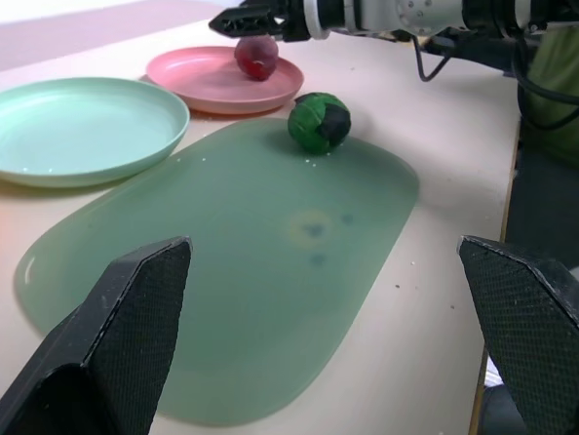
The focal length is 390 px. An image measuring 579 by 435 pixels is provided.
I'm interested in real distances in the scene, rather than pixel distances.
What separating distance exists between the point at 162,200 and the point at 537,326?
0.896 feet

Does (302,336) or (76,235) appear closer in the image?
(302,336)

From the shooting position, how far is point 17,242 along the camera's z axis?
0.253 meters

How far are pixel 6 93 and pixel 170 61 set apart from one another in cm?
19.9

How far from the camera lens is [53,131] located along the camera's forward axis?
359 millimetres

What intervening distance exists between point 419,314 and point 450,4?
233 mm

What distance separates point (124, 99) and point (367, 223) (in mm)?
292

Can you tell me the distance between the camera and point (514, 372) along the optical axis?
7.7cm

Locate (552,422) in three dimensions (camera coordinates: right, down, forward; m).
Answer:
(0.046, 0.036, 0.066)

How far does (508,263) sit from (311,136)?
28.4 cm

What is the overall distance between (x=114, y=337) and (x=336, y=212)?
0.836 ft

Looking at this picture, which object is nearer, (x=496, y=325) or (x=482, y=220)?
(x=496, y=325)

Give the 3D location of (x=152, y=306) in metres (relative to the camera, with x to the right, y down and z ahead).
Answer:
(-0.027, 0.018, 0.076)

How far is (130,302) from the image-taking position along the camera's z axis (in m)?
0.067

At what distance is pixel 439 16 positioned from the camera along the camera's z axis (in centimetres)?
29.8

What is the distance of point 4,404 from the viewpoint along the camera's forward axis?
2.09 inches

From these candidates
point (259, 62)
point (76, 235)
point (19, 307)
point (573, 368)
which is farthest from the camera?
point (259, 62)

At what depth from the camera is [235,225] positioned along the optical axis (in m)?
0.284

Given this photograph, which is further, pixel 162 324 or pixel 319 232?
pixel 319 232

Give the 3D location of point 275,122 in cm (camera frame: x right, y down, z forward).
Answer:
(-1.5, -10.4, 42.1)

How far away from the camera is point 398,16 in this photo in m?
0.314

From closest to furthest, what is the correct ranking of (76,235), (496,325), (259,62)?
(496,325) → (76,235) → (259,62)

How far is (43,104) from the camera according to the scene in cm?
38.6
